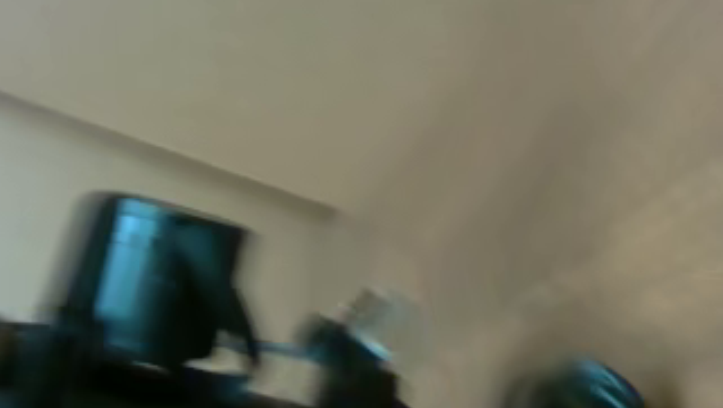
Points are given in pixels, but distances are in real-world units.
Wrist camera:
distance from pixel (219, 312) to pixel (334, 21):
55.6 centimeters
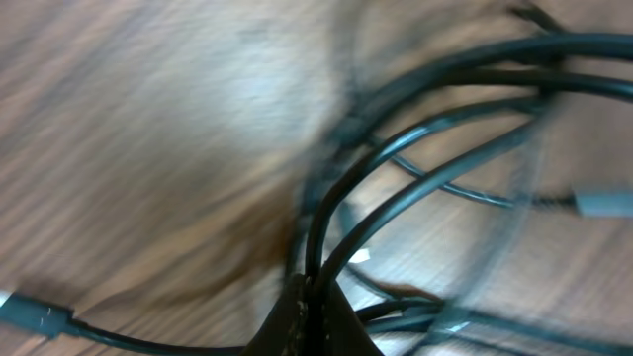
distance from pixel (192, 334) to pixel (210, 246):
4.5 centimeters
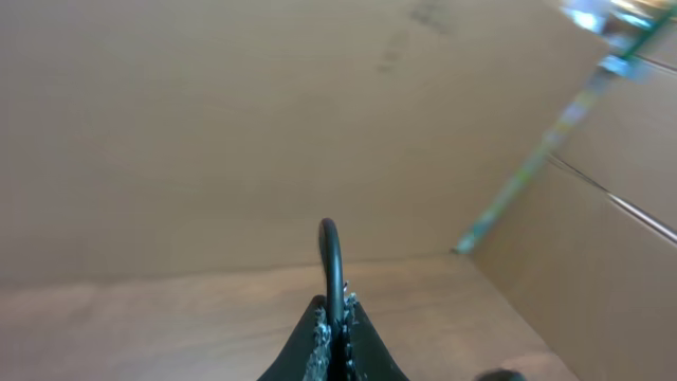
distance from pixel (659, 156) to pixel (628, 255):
25.4 centimeters
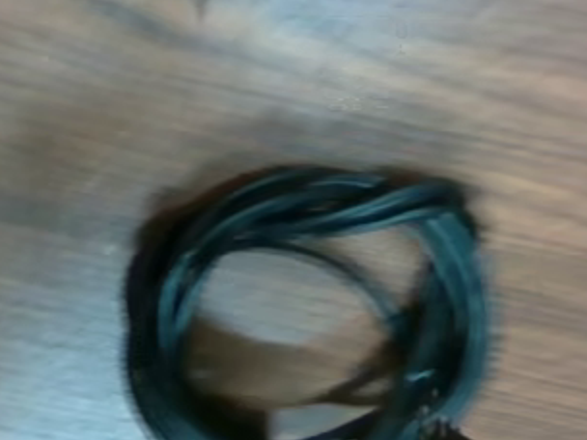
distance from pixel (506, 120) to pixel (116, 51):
12.4 centimeters
